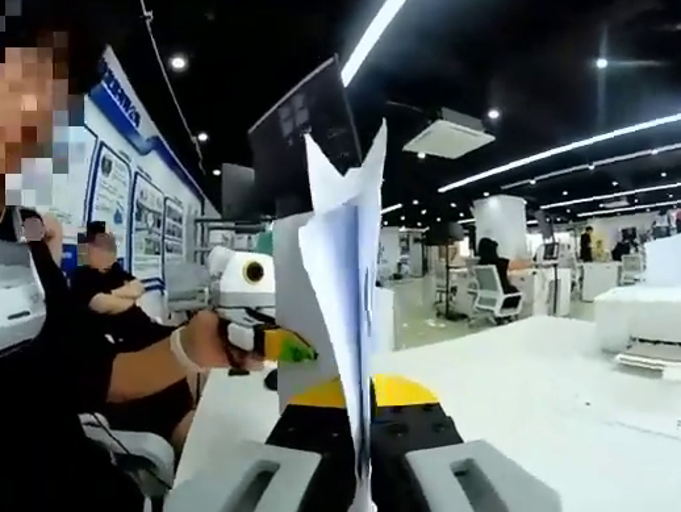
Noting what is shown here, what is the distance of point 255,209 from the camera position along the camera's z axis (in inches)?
66.22

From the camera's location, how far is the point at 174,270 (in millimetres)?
3383

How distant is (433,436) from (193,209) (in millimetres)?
5512

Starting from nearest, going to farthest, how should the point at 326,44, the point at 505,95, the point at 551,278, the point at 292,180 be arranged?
1. the point at 292,180
2. the point at 326,44
3. the point at 505,95
4. the point at 551,278

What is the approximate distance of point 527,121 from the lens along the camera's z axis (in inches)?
110.26

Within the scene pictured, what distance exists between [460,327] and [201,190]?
5.482 metres

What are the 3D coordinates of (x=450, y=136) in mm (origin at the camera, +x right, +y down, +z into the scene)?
(1335, -1484, 2996)

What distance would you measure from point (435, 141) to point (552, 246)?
6.622ft

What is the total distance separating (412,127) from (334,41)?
1788mm

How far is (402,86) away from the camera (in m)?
2.581

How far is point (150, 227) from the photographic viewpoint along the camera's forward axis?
2642mm

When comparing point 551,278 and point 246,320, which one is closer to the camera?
point 246,320

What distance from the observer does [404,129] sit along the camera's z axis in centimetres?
350.8

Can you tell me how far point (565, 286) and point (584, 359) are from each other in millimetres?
3854

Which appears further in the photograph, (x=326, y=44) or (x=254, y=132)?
(x=326, y=44)

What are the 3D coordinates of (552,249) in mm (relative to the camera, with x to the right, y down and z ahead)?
(2599, -70, 2674)

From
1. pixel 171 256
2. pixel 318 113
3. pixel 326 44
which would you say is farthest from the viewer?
pixel 171 256

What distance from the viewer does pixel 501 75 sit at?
6.844ft

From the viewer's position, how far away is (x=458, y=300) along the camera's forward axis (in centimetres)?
424.2

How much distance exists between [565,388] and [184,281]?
4353 millimetres

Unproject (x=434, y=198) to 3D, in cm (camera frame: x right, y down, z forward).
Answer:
(193.7, -120.3, 541.5)

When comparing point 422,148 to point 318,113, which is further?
point 422,148

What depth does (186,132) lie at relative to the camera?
3.229m
